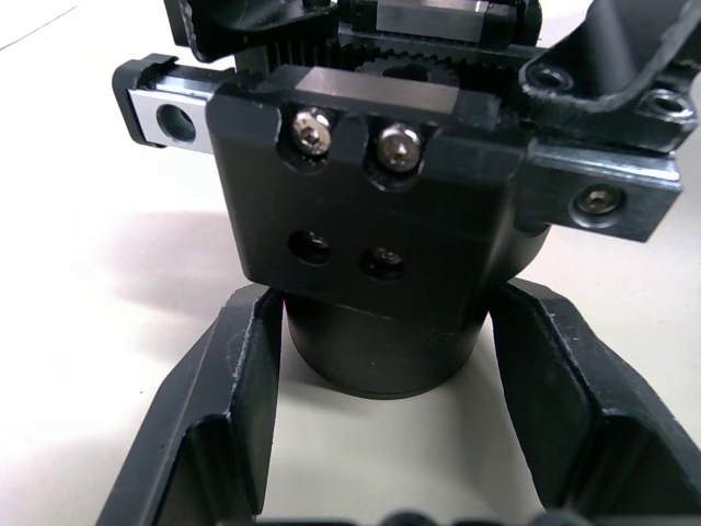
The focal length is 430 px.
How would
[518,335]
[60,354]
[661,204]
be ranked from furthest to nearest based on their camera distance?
[60,354] > [518,335] > [661,204]

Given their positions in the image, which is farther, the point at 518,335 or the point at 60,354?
the point at 60,354

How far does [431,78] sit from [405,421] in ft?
0.217

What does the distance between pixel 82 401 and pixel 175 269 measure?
38mm

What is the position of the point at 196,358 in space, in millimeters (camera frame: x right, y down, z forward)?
(-23, 15, 65)

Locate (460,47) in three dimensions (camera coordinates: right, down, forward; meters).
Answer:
(0.019, -0.035, 0.069)

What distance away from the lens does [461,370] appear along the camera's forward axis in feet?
0.318

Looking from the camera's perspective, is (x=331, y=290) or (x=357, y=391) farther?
(x=357, y=391)

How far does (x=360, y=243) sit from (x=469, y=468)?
0.055 metres

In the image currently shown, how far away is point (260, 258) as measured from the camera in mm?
62

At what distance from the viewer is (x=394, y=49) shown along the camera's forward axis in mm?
72

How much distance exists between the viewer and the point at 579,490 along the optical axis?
0.203 feet

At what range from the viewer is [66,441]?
0.084 meters

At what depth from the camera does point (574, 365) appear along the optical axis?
6.1 centimetres

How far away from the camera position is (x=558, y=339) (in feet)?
0.212

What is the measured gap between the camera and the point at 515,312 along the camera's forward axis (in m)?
0.075

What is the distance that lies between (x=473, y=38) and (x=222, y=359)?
6.4 centimetres

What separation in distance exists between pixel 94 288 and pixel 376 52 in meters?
0.090

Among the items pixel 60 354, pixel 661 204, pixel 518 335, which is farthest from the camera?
pixel 60 354

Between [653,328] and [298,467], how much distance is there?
0.088 meters

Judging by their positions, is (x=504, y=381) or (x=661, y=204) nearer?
(x=661, y=204)

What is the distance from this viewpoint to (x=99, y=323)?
103mm

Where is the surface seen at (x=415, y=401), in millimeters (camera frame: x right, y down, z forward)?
(15, 31, 92)
